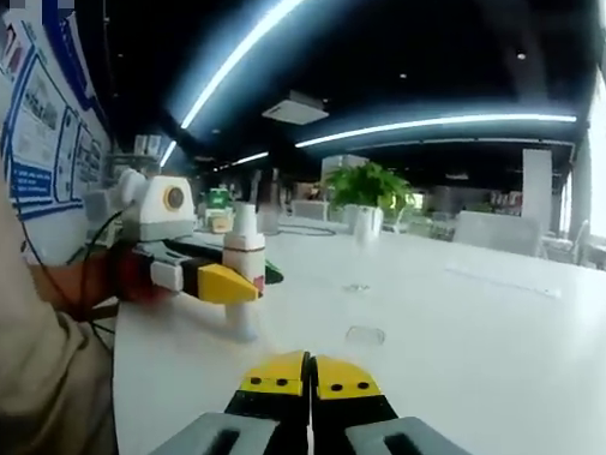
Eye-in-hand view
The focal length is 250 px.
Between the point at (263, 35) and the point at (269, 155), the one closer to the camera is the point at (263, 35).
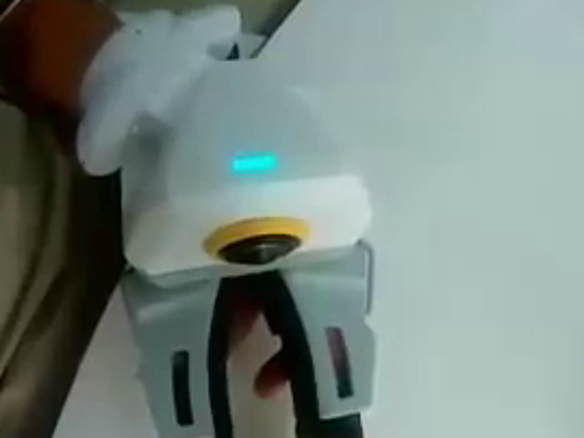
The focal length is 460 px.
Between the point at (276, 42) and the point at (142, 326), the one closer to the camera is the point at (142, 326).
